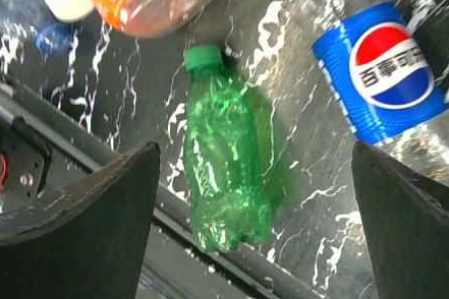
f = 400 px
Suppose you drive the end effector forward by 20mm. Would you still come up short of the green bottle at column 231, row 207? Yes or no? yes
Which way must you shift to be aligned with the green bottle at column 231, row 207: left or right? left
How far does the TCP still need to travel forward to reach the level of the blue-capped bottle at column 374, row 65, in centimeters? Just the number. 8.9
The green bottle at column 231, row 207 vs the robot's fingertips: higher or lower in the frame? lower
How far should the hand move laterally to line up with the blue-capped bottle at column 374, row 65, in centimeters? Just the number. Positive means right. 7.0
